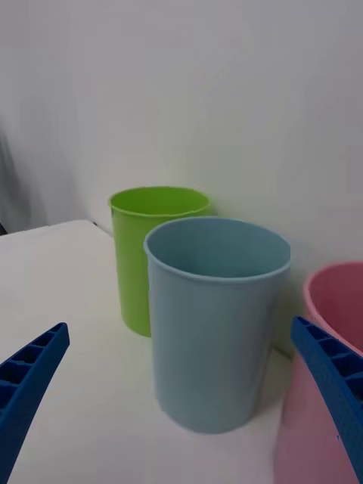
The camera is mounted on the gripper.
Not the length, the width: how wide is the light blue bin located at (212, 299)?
~0.134m.
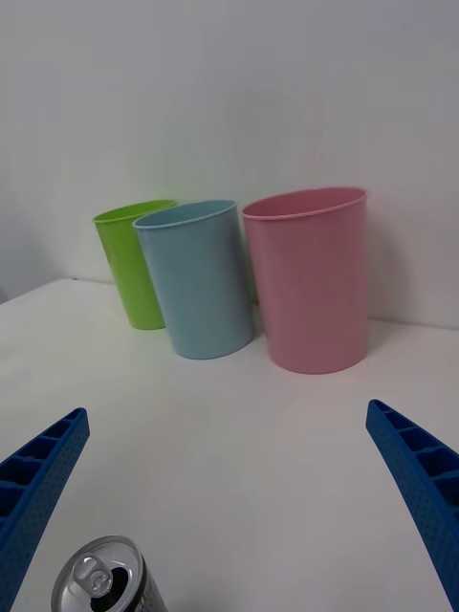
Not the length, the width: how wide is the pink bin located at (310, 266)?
~0.140m.
